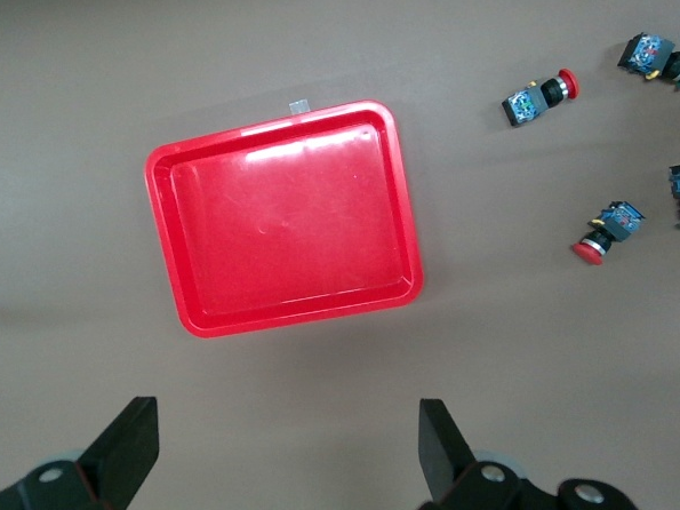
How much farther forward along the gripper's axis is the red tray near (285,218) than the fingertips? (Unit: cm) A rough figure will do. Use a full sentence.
The approach-axis offset between the TCP and the red tray near (285,218) is 44 cm.
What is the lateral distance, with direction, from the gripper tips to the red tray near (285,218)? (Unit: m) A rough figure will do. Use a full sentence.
The off-center distance of the red tray near (285,218) from the gripper centerline is 0.03 m left.
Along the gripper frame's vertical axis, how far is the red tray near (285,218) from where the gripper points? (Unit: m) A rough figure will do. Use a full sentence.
The gripper's vertical error to the red tray near (285,218), expressed in its own frame, is 0.05 m up.
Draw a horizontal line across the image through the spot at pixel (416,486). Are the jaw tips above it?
Yes.
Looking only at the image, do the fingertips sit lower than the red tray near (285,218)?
Yes.
